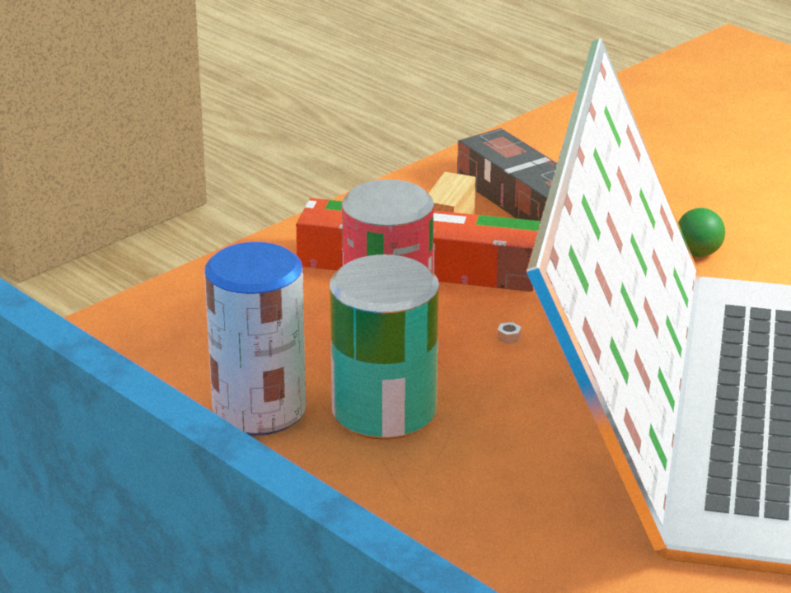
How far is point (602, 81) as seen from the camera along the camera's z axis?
1375mm

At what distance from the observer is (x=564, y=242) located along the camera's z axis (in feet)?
3.862

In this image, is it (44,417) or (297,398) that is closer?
(44,417)

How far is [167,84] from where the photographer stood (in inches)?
117.19

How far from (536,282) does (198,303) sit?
1.401ft

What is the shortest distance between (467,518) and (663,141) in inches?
23.30

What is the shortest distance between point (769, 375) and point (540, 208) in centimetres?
27.5

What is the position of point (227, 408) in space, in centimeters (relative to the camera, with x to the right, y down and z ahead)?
(-11.6, 7.8, 131.6)

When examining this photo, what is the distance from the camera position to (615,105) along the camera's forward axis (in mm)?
1389

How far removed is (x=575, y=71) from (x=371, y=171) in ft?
1.861

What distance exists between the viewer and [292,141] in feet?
10.966

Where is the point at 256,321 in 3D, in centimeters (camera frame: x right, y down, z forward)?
(-9.3, 1.7, 127.2)

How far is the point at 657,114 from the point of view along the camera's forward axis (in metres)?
1.771

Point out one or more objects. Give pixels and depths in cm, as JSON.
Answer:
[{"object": "ball", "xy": [702, 231], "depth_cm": 151.6}]

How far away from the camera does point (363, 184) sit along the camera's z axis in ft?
4.541

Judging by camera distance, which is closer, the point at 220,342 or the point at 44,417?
the point at 44,417

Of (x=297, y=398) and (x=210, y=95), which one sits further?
(x=210, y=95)

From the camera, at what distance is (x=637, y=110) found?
177.9 centimetres
